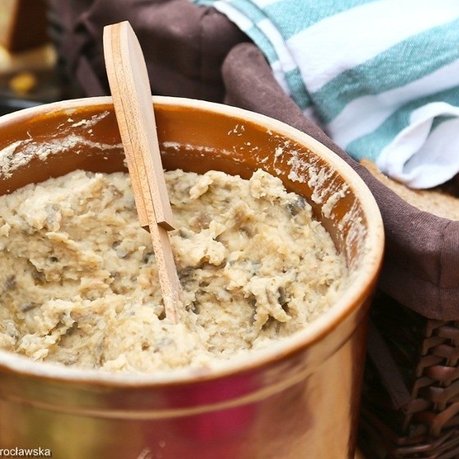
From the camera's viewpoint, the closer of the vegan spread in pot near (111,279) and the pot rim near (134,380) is the pot rim.
